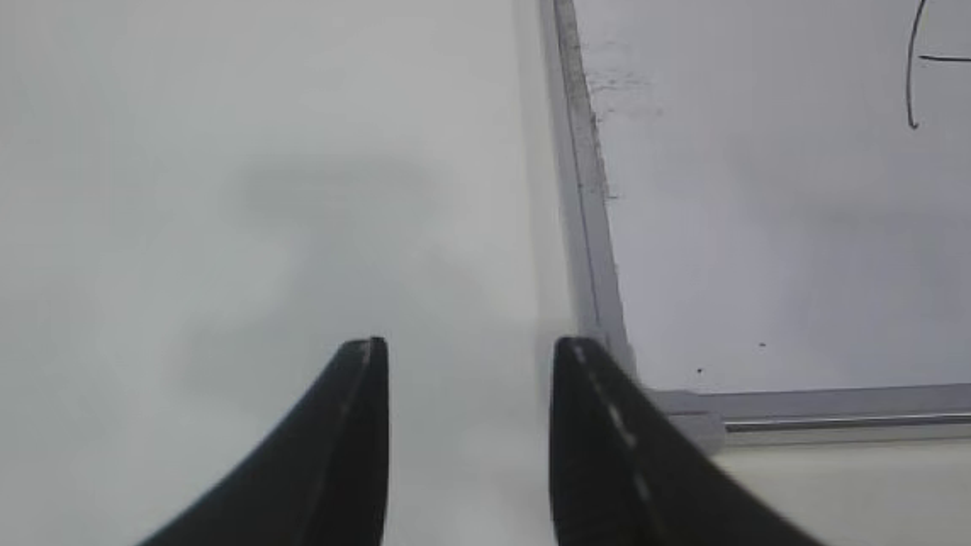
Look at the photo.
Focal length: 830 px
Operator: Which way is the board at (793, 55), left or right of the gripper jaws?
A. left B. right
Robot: B.
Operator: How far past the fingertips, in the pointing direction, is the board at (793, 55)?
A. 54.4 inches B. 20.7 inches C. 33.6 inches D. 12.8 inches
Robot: D.
